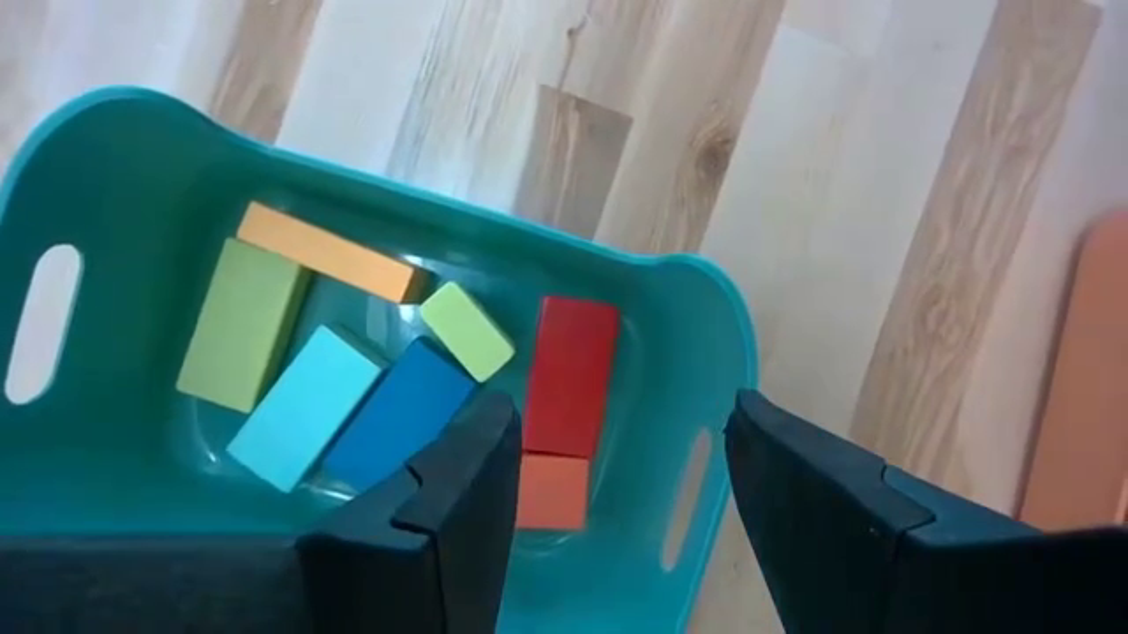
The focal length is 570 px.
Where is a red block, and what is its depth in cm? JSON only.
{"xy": [577, 331], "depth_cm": 21.9}
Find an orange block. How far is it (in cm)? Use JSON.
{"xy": [554, 474], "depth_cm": 21.8}
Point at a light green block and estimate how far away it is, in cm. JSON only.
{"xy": [256, 289], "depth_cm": 21.0}
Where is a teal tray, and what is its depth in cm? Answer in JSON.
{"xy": [131, 184], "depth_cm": 17.3}
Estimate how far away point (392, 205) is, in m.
0.201
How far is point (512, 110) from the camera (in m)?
0.231
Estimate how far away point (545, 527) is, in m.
0.218
